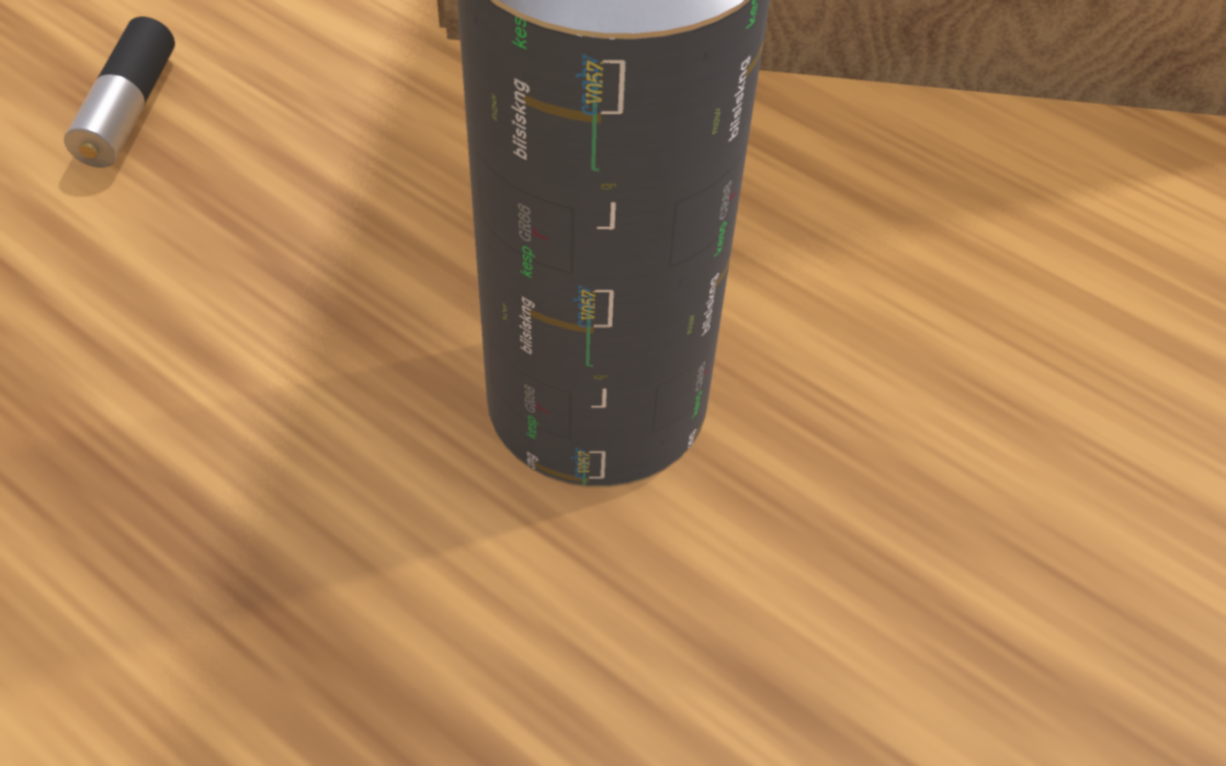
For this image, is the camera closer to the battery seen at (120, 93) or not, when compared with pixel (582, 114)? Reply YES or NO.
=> NO.
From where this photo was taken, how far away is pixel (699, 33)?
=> 19.9 cm.
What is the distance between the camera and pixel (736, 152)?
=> 23.1 cm from the camera.
